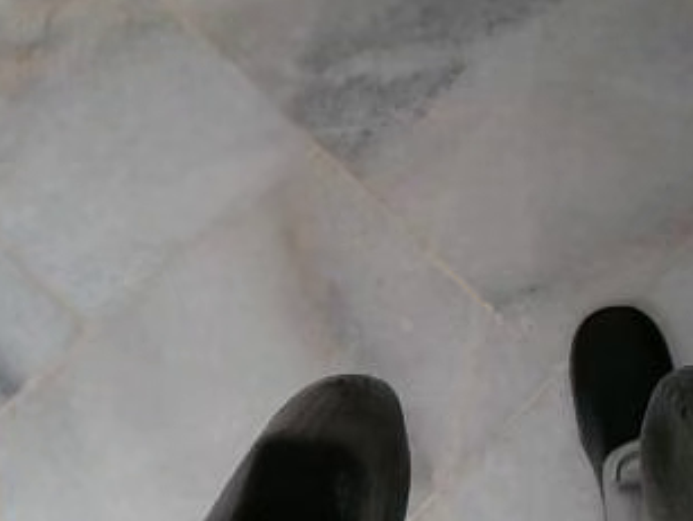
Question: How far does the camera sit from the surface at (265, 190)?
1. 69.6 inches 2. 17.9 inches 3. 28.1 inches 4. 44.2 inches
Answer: 3. 28.1 inches

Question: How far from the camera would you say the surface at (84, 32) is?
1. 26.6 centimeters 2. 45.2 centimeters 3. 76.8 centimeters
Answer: 3. 76.8 centimeters

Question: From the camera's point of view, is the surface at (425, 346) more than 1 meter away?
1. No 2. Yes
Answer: 1. No

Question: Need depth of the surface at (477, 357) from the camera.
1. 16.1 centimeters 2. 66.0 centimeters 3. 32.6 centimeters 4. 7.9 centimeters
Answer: 2. 66.0 centimeters

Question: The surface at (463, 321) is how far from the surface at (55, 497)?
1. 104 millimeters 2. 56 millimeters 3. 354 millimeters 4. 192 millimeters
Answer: 3. 354 millimeters

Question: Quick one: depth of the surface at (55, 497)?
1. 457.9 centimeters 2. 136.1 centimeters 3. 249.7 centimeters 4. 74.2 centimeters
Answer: 4. 74.2 centimeters

